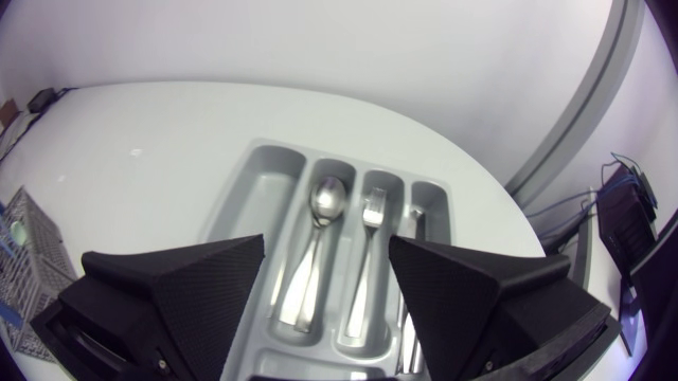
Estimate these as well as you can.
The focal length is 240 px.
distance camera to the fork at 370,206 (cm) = 32.7
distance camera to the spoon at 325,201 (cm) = 30.9
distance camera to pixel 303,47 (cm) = 46.7
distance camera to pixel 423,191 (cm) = 32.3
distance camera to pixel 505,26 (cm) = 33.9
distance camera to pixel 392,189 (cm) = 32.1
